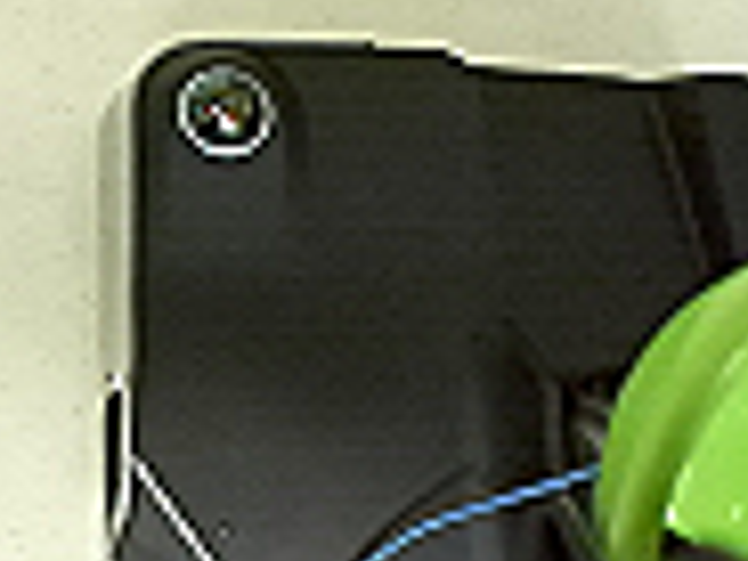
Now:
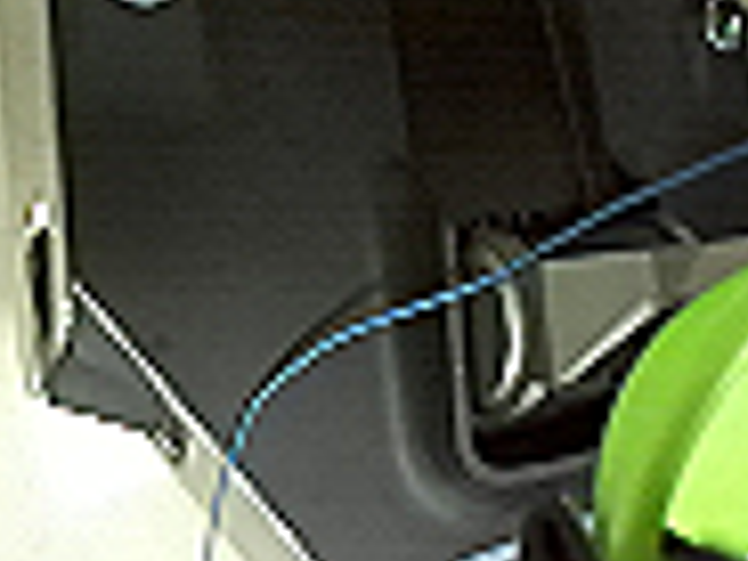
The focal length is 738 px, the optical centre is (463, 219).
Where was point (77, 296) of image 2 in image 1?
[136, 474]
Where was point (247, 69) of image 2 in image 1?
[334, 219]
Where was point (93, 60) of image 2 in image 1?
[175, 217]
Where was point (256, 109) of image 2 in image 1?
[341, 263]
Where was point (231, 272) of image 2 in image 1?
[306, 447]
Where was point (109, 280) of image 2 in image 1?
[174, 457]
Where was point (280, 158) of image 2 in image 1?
[365, 316]
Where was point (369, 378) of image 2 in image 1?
out of view
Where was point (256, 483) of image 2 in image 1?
out of view
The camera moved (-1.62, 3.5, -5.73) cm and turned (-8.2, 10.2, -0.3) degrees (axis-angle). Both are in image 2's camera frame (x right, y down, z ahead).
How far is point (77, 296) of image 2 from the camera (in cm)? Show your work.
Same point in image 1: (136, 474)
Lens distortion: small
Without the rotation = (136, 474) rotated by (8.2, -10.2, 0.3) degrees = (-20, 378)
Parallax in x = -20 - 77 = -97 px
Pixels from centre = -20 - 463 = -483 px
Depth = (focal length * move right - pixels from centre * move ahead) / parallax = (738 * (-1.62) - (-483) * (-5.73)) / (-97) = (-1195.56 - 2767.59) / (-97) = -3963.15 / (-97) = 40.9 cm
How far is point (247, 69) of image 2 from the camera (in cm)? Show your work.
Same point in image 1: (334, 219)
Lens distortion: small
Without the rotation = (334, 219) rotated by (8.2, -10.2, 0.3) degrees = (191, 109)
Parallax in x = 191 - 247 = -56 px
Pixels from centre = 191 - 463 = -272 px
Depth = (focal length * move right - pixels from centre * move ahead) / parallax = (738 * (-1.62) - (-272) * (-5.73)) / (-56) = (-1195.56 - 1558.56) / (-56) = -2754.12 / (-56) = 49.2 cm
